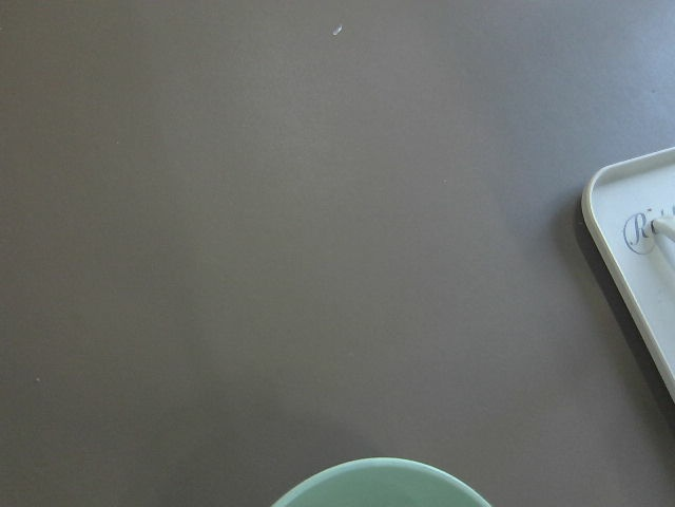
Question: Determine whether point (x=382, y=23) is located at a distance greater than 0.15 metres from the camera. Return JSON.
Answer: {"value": true}

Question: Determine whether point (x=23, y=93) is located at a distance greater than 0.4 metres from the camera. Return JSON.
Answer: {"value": false}

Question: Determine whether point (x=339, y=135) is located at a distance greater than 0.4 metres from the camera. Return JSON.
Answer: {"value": false}

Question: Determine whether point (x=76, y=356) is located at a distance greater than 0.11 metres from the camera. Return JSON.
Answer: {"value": true}

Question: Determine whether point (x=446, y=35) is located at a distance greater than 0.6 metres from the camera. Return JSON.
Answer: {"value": false}

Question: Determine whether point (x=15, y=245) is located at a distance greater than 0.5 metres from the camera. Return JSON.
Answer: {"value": false}

